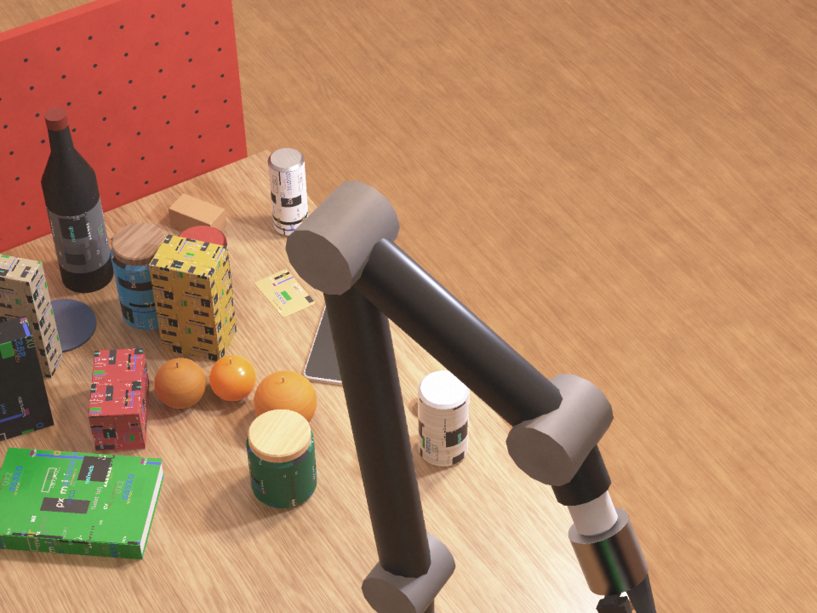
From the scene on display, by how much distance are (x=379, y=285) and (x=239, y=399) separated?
75.8 cm

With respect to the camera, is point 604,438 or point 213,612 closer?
point 213,612

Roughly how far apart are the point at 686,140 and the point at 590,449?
2.598 m

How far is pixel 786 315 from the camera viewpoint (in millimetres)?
3699

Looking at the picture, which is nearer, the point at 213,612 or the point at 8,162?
the point at 213,612

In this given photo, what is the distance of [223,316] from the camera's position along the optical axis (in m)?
2.333

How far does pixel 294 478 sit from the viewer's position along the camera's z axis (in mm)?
2134

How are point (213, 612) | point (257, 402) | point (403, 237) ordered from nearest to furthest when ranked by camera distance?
1. point (213, 612)
2. point (257, 402)
3. point (403, 237)

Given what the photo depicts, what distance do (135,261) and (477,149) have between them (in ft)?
6.253

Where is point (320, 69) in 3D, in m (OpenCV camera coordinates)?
(-0.226, -0.608, 4.340)

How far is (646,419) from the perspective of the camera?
349.2 cm

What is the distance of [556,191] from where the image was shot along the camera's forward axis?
399.7 centimetres

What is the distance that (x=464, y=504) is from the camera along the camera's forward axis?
2.180 meters

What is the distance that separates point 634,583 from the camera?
1679mm

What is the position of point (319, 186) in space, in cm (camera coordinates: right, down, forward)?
(-21.1, -28.6, 401.9)

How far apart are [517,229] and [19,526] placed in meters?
1.979

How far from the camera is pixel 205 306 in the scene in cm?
228.8

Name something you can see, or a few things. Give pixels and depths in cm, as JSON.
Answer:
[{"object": "bottle", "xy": [75, 211], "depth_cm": 235.1}, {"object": "jar", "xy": [282, 459], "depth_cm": 210.8}]
